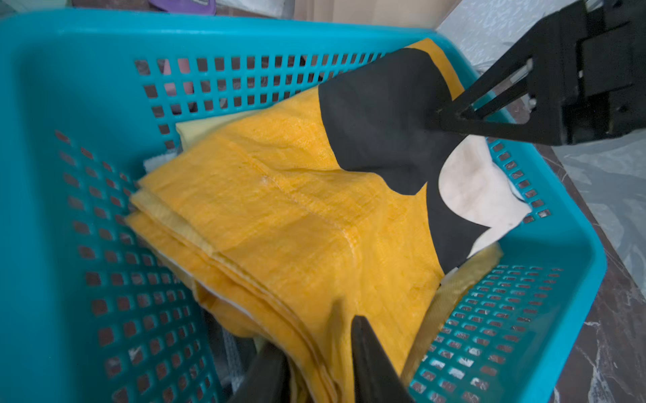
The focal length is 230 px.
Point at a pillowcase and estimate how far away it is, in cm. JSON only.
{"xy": [280, 209], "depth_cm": 12.3}
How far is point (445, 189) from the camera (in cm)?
21.2
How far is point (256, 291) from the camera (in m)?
0.089
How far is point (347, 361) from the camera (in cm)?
8.9
